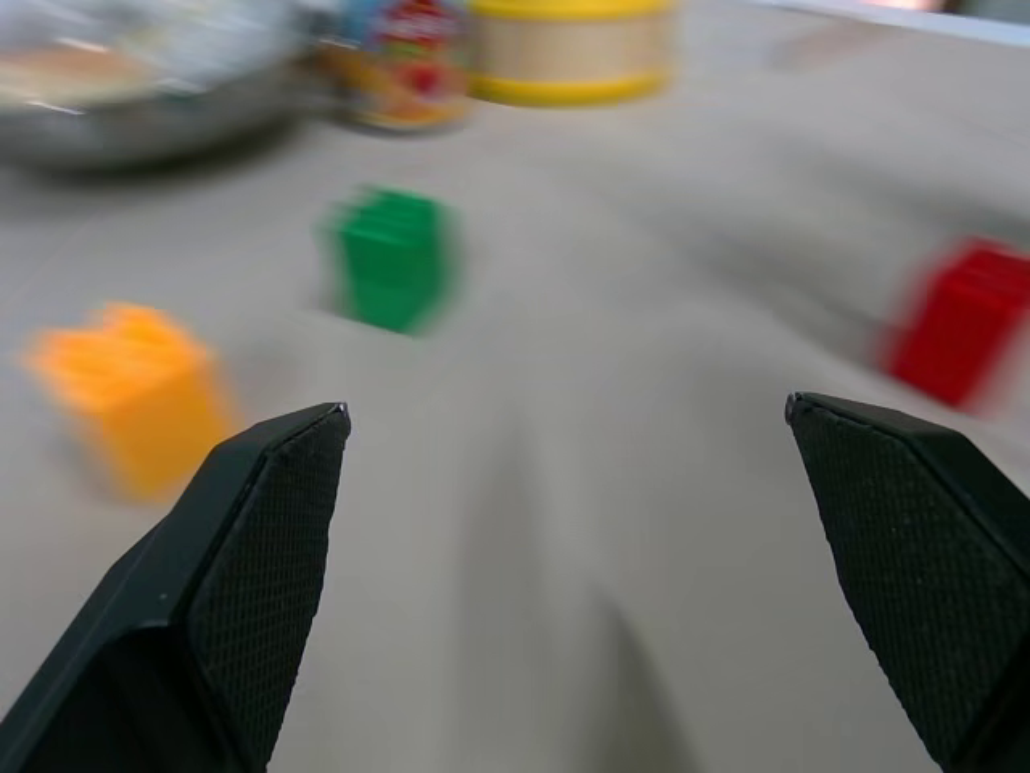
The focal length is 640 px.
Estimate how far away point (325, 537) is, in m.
0.09
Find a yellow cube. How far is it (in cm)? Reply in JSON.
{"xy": [134, 379], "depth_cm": 15.2}
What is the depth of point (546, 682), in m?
0.13
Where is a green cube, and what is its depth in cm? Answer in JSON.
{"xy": [388, 242], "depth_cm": 20.2}
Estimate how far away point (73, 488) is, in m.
0.17
